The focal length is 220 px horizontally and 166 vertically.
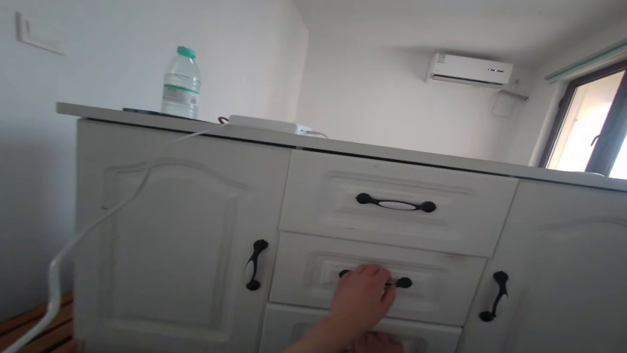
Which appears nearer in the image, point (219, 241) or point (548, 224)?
point (548, 224)

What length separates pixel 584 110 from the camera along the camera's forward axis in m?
1.524

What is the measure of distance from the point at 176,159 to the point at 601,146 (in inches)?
102.94

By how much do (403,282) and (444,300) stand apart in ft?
0.323

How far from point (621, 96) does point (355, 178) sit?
242.9 cm

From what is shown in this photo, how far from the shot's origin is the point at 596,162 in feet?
3.966

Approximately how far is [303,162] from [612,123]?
2.426 meters

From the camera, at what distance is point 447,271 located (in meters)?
0.359

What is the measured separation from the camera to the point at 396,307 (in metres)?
0.403

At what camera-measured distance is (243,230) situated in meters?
0.470

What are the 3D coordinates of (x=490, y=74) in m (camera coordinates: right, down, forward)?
(1.837, -1.429, 1.906)

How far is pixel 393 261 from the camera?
38.4cm

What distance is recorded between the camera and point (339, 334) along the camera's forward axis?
0.980 feet

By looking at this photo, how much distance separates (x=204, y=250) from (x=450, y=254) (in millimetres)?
478

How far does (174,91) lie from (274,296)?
631 mm

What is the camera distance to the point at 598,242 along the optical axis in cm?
27.3

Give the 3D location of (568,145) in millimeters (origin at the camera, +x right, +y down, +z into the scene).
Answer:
(2605, -436, 1649)

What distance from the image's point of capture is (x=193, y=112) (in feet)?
2.065

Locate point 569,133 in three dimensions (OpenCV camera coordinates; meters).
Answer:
(2.662, -0.618, 1.679)

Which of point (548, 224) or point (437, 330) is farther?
point (437, 330)
